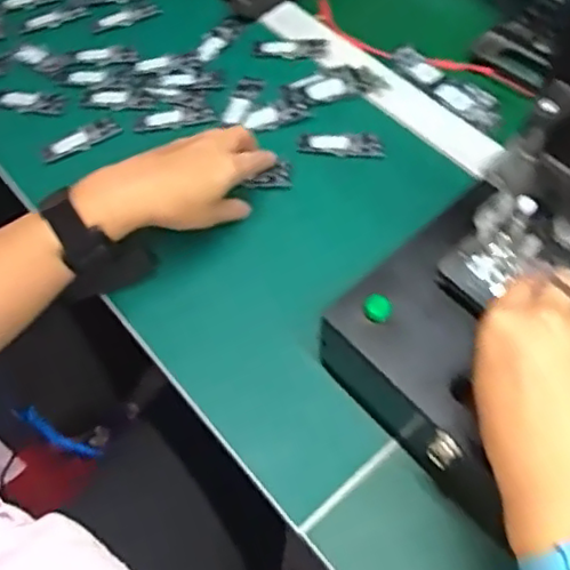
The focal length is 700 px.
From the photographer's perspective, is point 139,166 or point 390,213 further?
point 390,213

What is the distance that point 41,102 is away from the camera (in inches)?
25.86

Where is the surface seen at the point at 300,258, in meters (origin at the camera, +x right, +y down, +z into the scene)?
(0.013, -0.022, 0.574)

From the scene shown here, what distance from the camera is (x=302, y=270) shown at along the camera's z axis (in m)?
0.575

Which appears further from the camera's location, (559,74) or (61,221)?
(61,221)

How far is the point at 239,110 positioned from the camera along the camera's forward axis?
0.638 m

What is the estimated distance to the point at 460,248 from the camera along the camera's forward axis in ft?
1.465

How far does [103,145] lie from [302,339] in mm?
254

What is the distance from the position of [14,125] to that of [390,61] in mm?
372

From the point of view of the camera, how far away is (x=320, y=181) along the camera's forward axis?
0.598 meters

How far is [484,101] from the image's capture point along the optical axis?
25.56 inches

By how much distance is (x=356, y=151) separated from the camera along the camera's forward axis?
1.999 ft

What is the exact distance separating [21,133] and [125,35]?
157 mm

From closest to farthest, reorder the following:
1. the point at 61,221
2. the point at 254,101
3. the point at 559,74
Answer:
the point at 559,74 < the point at 61,221 < the point at 254,101

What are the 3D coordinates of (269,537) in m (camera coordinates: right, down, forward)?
(-0.018, 0.270, 0.772)

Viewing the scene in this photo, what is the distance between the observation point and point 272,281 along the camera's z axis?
1.890ft

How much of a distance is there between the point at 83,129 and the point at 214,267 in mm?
194

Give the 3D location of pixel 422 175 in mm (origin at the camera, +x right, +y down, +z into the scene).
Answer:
(115, -93, 584)

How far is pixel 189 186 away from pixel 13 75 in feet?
1.041

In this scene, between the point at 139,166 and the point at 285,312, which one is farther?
the point at 285,312

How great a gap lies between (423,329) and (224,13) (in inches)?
17.16

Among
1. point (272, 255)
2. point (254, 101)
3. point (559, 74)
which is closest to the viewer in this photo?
point (559, 74)

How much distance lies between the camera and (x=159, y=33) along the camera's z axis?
2.287 feet
